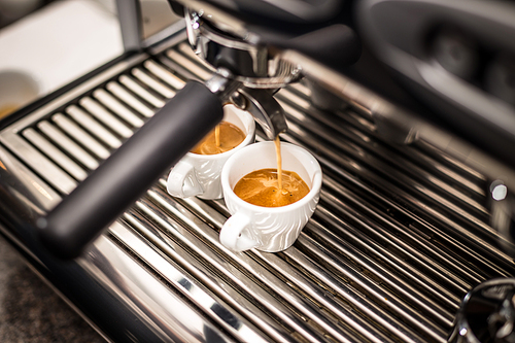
(1) What's the actual width across the white ceramic cup near x=262, y=217?
Solution: 0.06 metres
(2) distance from the white ceramic cup near x=262, y=217 to the cup handle near x=237, y=233?
Solution: 0.02 metres
(3) From the camera, how far is the cup handle near x=237, y=233?
Solution: 0.45 metres
